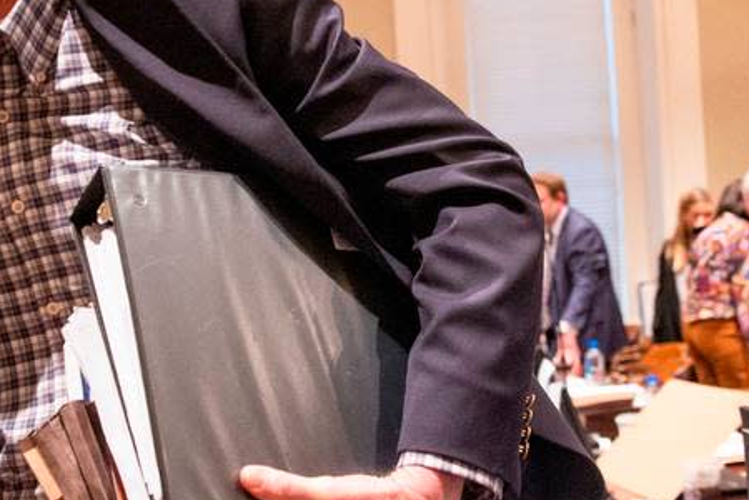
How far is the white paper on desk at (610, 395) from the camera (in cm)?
381.7
